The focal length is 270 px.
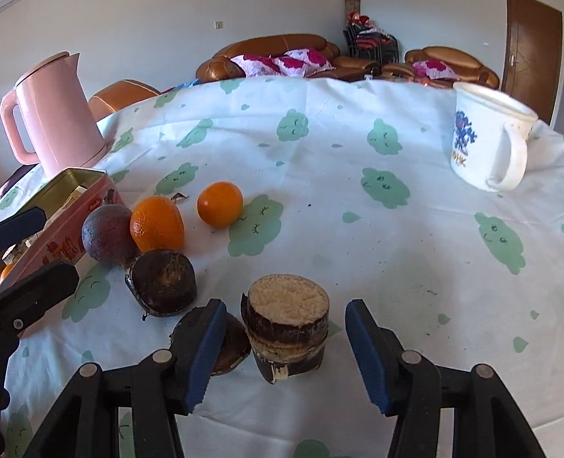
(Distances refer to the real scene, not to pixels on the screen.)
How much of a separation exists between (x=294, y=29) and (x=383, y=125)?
11.587 feet

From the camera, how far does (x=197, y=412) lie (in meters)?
0.105

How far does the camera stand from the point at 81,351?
0.424ft

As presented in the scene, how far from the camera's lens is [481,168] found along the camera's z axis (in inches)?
7.91

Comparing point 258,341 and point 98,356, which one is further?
point 98,356

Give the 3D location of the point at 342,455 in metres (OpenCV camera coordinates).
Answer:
(0.027, 0.102, 0.084)

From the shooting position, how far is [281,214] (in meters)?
0.210

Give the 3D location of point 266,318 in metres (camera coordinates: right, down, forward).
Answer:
(-0.006, 0.036, 0.101)

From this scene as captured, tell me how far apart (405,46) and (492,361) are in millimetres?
4420

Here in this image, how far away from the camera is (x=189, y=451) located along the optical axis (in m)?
0.089

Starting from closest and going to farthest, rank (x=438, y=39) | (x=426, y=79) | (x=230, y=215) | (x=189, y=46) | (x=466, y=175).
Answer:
(x=230, y=215), (x=466, y=175), (x=189, y=46), (x=426, y=79), (x=438, y=39)

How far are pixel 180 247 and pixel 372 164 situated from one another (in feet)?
0.654

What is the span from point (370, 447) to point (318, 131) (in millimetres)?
330

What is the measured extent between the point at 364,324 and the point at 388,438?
64mm

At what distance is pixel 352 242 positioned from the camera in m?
0.179

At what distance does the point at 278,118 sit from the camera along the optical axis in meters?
0.348

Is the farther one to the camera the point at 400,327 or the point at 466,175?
the point at 466,175

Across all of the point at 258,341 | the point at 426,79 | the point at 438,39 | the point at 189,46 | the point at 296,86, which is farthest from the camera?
the point at 438,39

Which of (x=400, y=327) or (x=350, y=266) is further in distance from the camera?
(x=350, y=266)

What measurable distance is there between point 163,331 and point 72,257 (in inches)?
5.59

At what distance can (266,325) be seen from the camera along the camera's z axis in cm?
10.2

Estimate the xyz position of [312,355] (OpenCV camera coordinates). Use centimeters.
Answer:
(1.4, 5.7, 10.9)

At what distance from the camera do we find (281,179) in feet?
0.806
